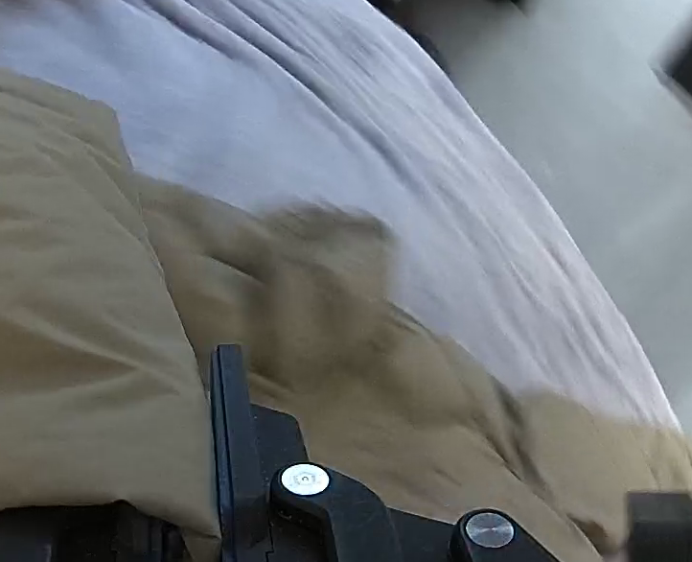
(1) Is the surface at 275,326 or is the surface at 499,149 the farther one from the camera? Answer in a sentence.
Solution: Measured from the camera, the farther of the surface at 275,326 and the surface at 499,149 is the surface at 499,149.
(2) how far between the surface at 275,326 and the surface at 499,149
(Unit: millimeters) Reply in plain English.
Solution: Straight-line distance, the surface at 275,326 to the surface at 499,149: 726 mm.
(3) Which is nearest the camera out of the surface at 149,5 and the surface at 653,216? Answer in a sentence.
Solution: Checking the surface at 149,5 against the surface at 653,216, the one with less depth is the surface at 149,5.
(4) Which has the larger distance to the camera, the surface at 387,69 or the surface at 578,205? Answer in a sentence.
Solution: Of the surface at 387,69 and the surface at 578,205, the one with the larger depth is the surface at 578,205.
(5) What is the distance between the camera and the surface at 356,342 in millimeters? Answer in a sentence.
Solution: The depth at the surface at 356,342 is 376 mm.
